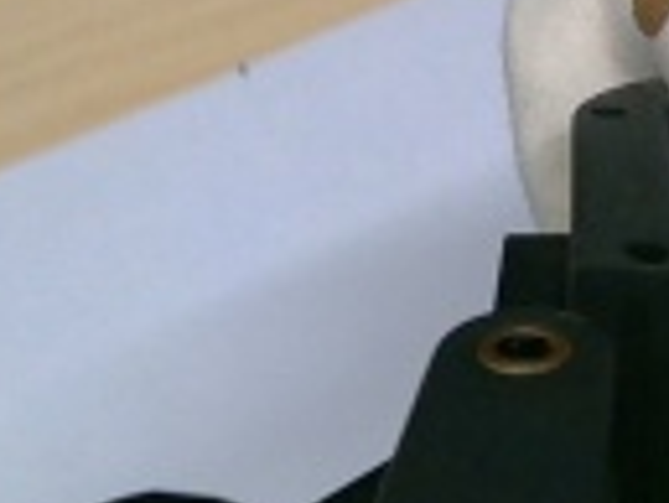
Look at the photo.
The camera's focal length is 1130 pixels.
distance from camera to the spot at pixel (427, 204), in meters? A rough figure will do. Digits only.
0.27
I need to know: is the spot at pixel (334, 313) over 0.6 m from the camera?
No
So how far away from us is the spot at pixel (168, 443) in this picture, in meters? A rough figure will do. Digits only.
0.26
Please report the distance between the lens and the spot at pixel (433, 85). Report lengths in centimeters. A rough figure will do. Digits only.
29
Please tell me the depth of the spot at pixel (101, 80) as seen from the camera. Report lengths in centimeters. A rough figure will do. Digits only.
34
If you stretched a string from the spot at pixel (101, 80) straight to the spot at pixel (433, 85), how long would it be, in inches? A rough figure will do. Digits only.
4
